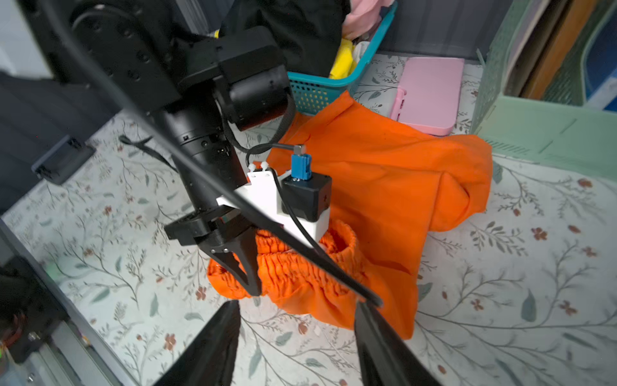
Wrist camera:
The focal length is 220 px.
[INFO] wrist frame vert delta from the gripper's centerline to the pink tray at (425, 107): 3.7cm up
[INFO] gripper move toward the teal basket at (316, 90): 2.4cm right, 6.4cm up and 34.1cm forward
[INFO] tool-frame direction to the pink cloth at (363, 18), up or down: up
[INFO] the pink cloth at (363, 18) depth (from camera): 35.5cm
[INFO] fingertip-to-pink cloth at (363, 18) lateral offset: 10.1cm right
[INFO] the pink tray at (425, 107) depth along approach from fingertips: 34.5cm
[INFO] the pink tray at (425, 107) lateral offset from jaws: 22.1cm right
